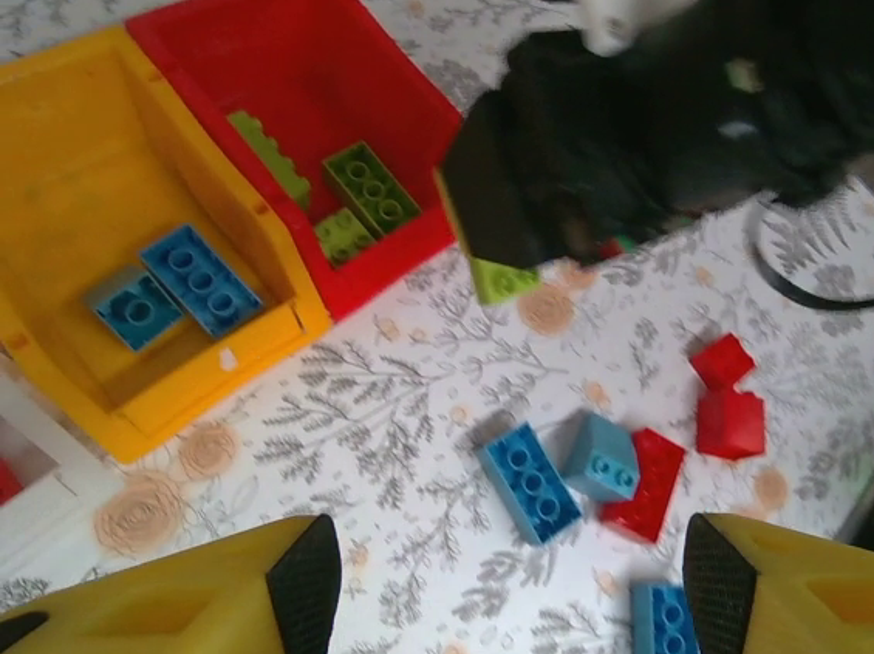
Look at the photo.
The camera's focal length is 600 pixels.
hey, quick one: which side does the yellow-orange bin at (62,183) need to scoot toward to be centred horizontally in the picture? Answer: Right.
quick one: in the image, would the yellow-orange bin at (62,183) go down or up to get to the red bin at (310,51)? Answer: Up.
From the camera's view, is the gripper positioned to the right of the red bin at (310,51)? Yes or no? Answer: Yes.
